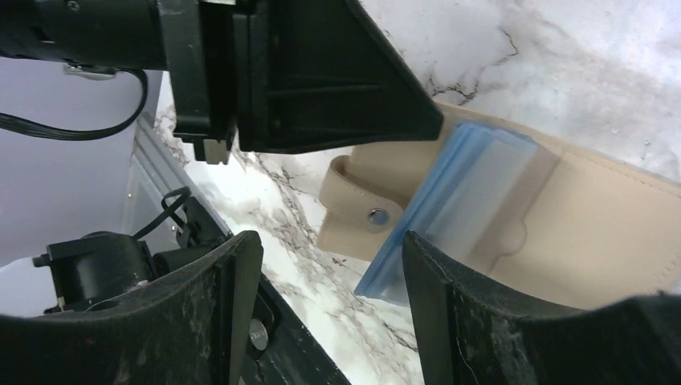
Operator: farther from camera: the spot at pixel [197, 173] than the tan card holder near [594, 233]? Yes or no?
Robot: yes
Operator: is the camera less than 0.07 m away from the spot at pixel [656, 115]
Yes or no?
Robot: no
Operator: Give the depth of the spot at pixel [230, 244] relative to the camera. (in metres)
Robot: ~0.125 m
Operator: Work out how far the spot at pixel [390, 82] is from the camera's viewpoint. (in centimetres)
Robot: ~13.4 cm
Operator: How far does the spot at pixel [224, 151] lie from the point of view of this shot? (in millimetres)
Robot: ~112 mm
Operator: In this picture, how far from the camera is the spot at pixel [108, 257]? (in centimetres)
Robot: ~28.1 cm
